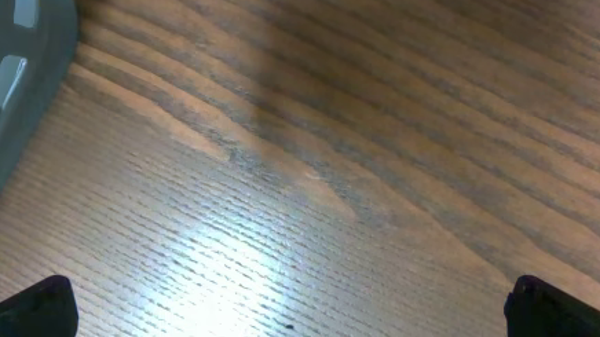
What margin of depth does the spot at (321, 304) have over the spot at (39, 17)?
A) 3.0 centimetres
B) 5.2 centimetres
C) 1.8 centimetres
B)

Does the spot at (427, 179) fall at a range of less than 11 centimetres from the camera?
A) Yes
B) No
B)

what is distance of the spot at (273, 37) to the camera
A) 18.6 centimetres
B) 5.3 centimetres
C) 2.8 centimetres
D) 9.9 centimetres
A)

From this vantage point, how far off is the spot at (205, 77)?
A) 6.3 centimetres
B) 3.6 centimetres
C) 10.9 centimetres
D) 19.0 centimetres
D)

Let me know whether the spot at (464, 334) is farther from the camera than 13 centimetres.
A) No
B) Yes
B)

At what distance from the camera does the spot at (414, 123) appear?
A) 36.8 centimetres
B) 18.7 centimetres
B)

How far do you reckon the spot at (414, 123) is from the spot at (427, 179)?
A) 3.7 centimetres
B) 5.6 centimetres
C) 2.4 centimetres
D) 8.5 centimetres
C)

